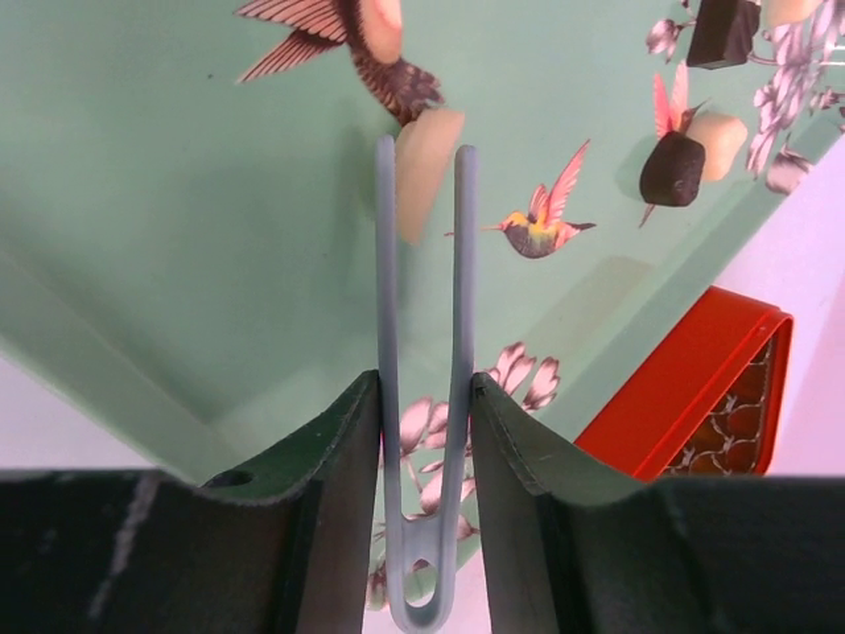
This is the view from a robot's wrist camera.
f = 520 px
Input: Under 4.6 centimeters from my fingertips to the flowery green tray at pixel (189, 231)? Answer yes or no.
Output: no
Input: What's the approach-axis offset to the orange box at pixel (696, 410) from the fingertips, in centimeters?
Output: ~4.0 centimeters
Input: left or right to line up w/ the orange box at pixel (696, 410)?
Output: right
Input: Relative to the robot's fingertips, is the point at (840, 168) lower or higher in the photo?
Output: higher
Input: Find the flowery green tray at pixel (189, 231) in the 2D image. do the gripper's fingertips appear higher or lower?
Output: lower
